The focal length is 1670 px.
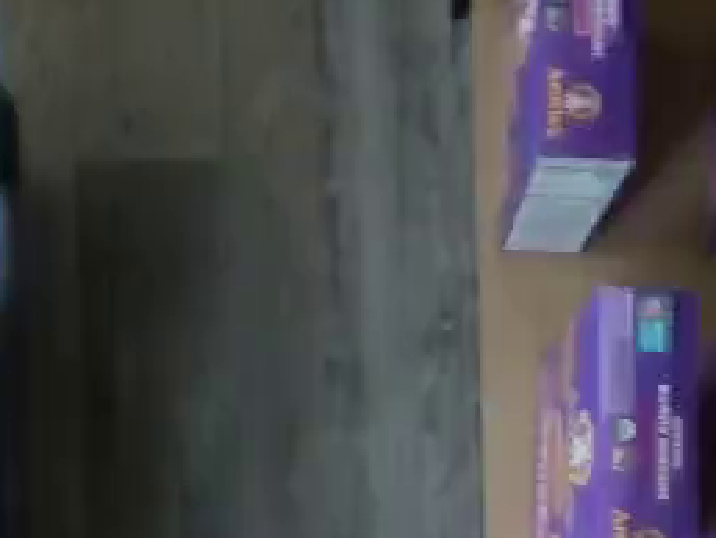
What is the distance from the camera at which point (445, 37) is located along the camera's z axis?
3.442 feet

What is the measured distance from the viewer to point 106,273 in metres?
1.012

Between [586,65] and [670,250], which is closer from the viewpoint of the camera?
[586,65]

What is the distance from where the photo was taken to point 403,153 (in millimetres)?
1032

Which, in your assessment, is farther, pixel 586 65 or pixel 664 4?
pixel 664 4

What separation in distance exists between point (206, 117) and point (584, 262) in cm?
25.3

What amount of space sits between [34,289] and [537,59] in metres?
0.380

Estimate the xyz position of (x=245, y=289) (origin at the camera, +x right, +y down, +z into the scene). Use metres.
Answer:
(-0.068, 0.013, 1.012)

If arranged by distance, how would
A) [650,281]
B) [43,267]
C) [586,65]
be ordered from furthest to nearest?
[43,267]
[650,281]
[586,65]

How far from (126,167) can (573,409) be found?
1.208 ft

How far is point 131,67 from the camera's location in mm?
1041

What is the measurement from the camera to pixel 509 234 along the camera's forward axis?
2.961ft

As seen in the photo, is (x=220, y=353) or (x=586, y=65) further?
(x=220, y=353)

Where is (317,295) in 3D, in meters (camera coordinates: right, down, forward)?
(-0.024, 0.016, 1.012)

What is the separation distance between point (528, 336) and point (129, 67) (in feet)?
0.989

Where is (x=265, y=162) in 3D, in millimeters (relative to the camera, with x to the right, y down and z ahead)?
(-56, -64, 1029)

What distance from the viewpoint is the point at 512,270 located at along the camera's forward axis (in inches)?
37.04

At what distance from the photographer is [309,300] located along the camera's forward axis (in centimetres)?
101.1

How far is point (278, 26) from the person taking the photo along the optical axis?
3.439 feet

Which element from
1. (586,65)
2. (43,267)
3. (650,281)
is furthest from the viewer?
(43,267)

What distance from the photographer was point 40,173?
3.364ft

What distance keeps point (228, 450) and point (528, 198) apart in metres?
0.272

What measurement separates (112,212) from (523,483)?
0.986 feet
